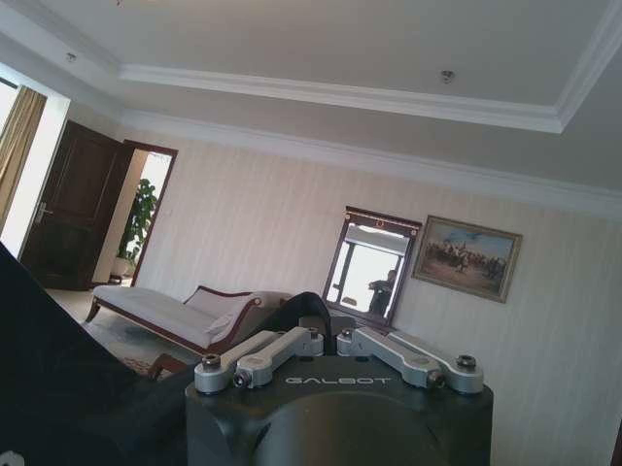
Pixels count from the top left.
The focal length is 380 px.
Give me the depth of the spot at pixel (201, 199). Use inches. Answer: Approx. 172 inches
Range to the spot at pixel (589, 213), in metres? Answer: Approx. 3.03 metres
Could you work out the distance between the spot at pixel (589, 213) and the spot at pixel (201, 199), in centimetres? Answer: Approx. 373 centimetres
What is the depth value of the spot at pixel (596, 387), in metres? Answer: Approx. 2.84 metres
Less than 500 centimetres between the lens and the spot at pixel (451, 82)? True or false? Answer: True
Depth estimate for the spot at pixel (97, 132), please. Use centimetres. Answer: Approx. 461 centimetres
